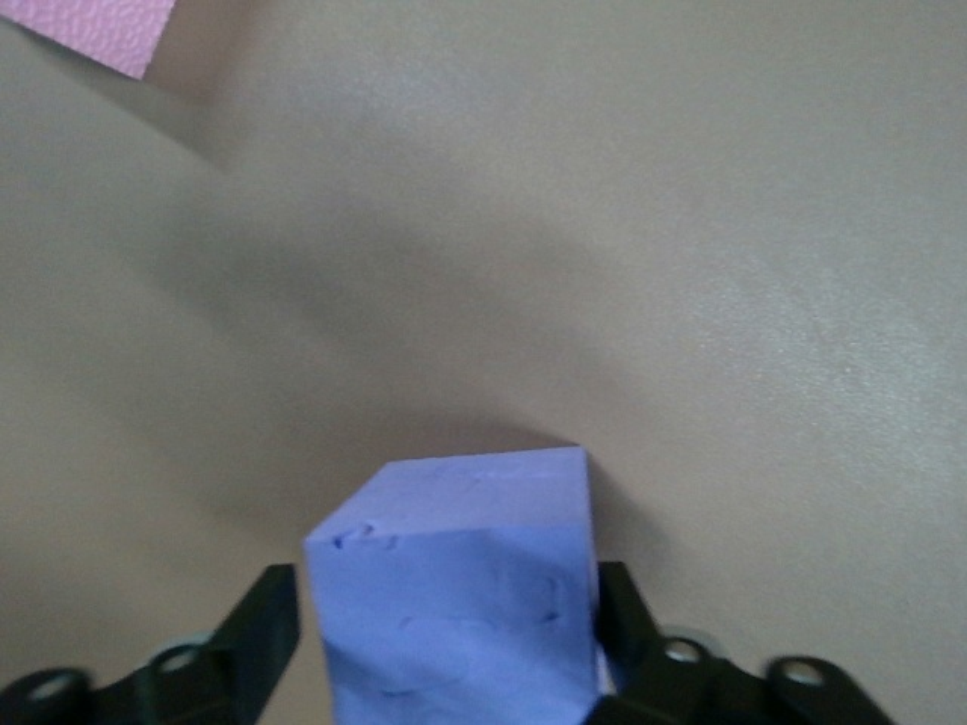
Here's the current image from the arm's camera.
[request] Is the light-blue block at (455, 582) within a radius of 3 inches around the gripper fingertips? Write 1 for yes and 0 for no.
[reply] 1
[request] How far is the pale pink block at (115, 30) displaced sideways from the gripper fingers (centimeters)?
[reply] It's 9.6 centimeters to the left.
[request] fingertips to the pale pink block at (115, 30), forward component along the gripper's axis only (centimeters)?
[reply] 2.2 centimeters ahead.
